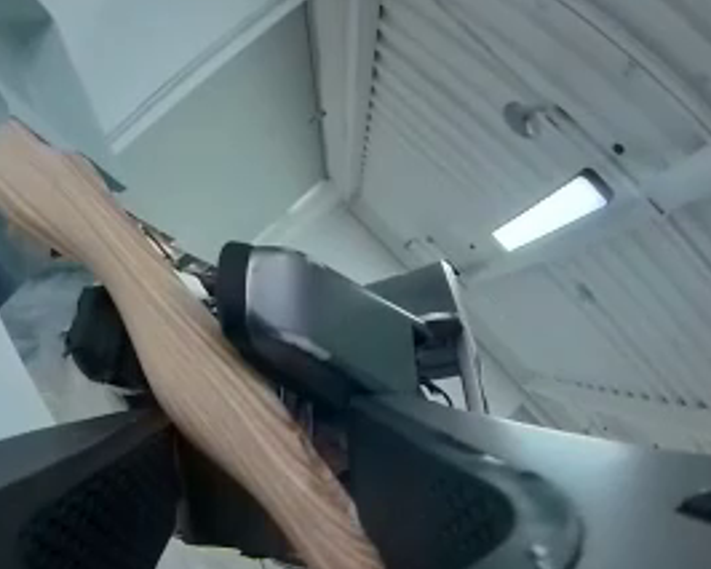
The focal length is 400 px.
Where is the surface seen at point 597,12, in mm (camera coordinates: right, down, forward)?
(1048, -1032, 1344)

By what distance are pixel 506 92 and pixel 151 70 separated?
1929mm

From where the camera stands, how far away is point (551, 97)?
76.02 inches

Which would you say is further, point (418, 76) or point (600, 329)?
point (600, 329)

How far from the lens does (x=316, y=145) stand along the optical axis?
416.2 centimetres

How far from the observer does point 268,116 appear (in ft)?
9.528

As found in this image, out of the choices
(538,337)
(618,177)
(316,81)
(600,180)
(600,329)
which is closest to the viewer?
(600,180)

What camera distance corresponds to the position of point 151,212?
2.706m

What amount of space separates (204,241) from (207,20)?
2.779 meters

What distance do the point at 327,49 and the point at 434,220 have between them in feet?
8.032

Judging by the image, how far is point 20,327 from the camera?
1.242m

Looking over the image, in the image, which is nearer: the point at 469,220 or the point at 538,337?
the point at 469,220

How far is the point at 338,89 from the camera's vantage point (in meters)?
3.110

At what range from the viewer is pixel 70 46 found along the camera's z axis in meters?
1.029

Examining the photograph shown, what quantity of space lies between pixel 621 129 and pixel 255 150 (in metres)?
2.628

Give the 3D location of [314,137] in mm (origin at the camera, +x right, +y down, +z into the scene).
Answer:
(-395, -1505, 3944)

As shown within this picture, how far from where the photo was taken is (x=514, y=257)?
3.317 metres
